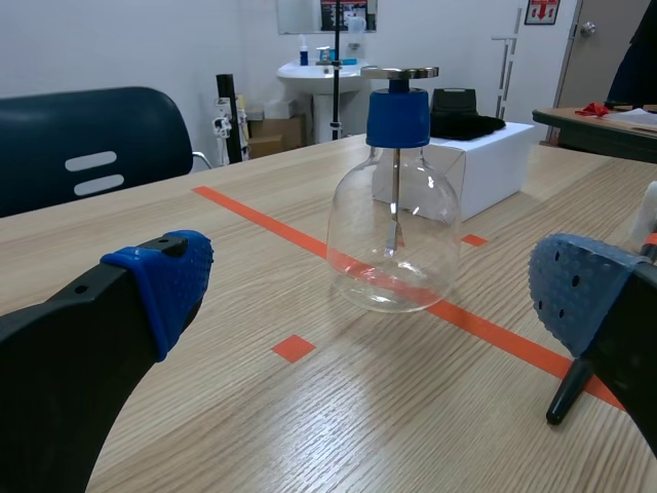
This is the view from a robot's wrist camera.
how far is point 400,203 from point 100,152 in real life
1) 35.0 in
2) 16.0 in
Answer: 1
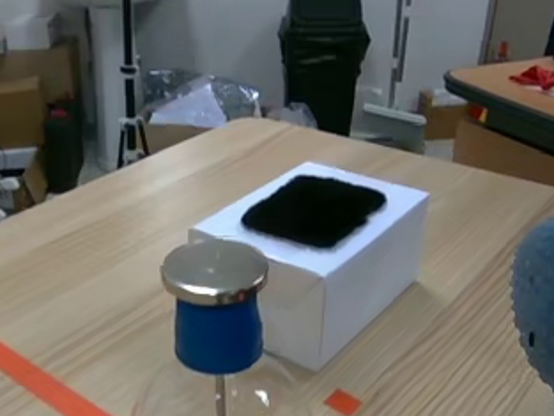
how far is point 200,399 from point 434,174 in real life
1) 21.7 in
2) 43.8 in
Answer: 1
